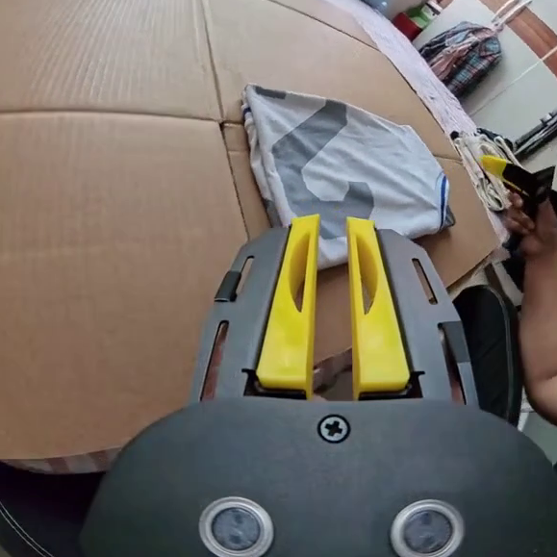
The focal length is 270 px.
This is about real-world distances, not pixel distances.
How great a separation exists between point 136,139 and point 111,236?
0.111 meters

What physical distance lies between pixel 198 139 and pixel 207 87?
0.107 meters

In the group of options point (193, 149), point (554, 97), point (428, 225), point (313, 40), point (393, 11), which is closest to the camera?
point (193, 149)

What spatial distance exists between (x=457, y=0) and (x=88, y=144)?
3453 millimetres

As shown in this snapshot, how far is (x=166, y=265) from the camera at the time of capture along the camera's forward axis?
23.0 cm

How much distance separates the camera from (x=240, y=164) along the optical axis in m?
0.300

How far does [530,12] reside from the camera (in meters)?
0.821

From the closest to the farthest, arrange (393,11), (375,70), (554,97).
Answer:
(375,70) < (554,97) < (393,11)

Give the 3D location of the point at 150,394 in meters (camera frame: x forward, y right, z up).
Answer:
(0.196, -0.101, -0.093)

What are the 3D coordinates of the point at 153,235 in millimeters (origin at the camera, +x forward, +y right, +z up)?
(231, -113, 34)

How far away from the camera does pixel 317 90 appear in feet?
1.414

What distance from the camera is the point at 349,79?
0.525 m

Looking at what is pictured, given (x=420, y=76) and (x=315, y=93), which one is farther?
(x=420, y=76)

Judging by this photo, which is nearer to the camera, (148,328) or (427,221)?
(148,328)

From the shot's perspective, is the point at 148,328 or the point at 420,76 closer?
the point at 148,328

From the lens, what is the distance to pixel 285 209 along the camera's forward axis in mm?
284

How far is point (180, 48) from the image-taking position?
30.6cm

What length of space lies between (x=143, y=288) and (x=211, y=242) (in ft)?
0.249

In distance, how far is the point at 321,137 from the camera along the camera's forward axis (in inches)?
13.90

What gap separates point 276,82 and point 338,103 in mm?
117

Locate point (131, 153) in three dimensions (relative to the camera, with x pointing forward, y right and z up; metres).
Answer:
(0.237, -0.155, 0.117)

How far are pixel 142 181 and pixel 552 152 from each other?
2.617 metres

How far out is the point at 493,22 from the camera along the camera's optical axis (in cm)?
115.4
